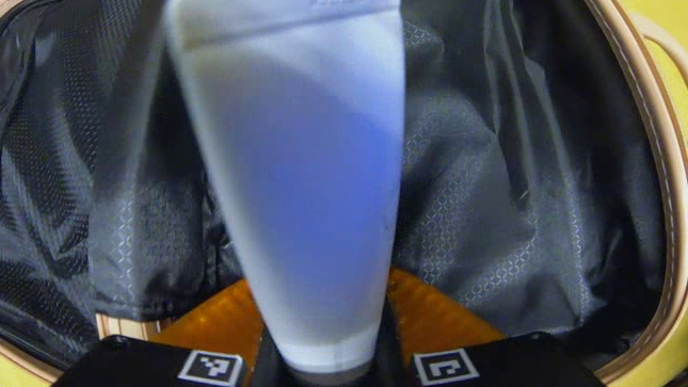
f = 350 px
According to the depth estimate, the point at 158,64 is 10.5 centimeters from the camera.
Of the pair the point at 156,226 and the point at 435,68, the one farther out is the point at 435,68.
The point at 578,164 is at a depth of 14.1 centimeters.
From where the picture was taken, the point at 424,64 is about 16.9 centimeters away.
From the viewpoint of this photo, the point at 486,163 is 16.1 centimeters away.
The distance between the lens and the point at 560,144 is 14.9 centimeters.
